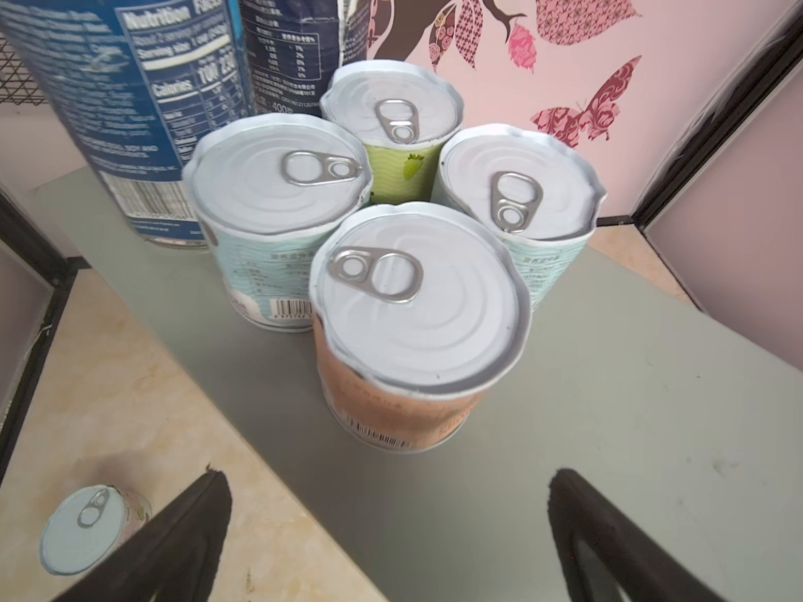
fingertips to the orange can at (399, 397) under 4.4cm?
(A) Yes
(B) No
A
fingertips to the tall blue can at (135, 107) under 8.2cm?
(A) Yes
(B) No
B
